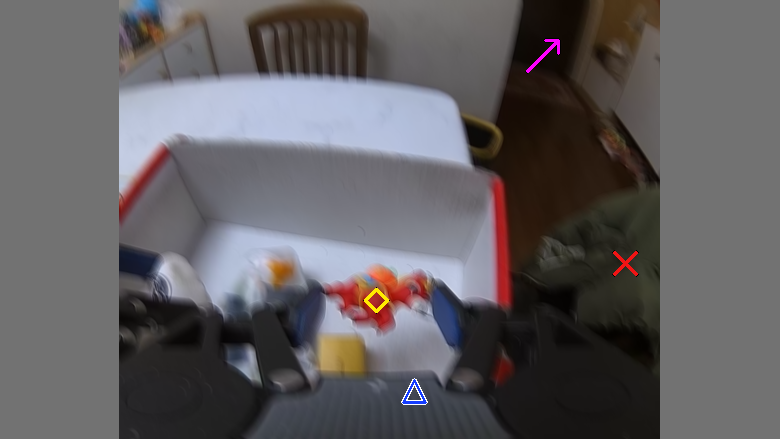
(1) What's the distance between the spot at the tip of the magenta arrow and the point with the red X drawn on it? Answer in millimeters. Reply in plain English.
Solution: I'd say 2629 mm.
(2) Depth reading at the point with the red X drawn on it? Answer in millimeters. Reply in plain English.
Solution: Roughly 396 mm.
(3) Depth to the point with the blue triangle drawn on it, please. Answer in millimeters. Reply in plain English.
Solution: Its depth is about 54 mm.
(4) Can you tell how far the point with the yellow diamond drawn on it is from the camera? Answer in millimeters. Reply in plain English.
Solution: The camera is 133 mm from the point with the yellow diamond drawn on it.
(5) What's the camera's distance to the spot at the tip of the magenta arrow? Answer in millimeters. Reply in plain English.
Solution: Approximately 2081 mm.
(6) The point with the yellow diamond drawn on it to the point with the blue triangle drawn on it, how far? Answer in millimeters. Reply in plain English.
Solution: Roughly 80 mm in a straight line.
